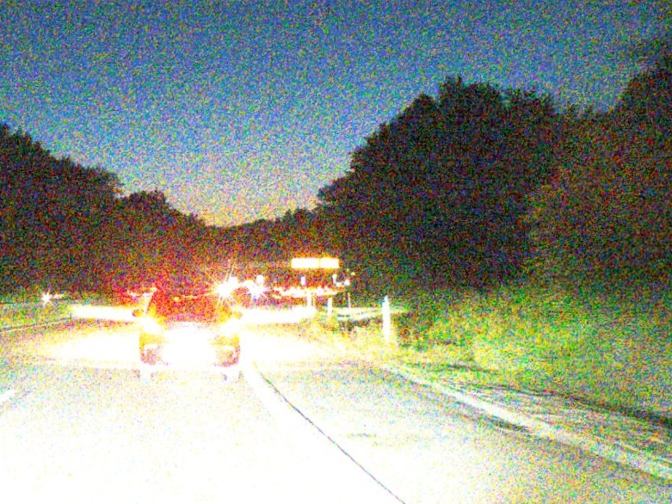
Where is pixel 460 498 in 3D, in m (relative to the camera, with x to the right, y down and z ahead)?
(0.93, 1.77, 10.60)

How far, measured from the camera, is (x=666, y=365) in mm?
24129

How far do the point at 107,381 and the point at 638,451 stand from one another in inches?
415

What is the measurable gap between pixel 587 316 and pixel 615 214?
2.53 metres

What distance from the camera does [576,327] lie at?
27.7 metres

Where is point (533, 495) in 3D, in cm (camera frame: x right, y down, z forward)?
(151, 180, 1095)

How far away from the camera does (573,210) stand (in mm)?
30230

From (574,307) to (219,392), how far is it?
1123 centimetres

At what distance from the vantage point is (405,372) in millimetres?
26518

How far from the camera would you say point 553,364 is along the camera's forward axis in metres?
25.4

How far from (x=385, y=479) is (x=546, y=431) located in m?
5.44

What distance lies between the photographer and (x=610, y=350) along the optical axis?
26225mm

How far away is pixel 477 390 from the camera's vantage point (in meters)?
21.5

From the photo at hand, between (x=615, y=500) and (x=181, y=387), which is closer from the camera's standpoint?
(x=615, y=500)

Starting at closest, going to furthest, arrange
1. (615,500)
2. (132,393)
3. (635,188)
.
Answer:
(615,500) < (132,393) < (635,188)

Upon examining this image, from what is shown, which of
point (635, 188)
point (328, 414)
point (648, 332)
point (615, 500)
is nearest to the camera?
point (615, 500)

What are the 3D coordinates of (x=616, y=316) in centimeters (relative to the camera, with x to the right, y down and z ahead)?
(540, 121, 2774)

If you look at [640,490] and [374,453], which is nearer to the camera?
[640,490]

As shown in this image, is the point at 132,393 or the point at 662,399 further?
the point at 662,399

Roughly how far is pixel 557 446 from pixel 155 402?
227 inches

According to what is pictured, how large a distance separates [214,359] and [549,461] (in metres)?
8.64

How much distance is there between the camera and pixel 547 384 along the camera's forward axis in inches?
956

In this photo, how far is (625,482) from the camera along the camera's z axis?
11894 mm
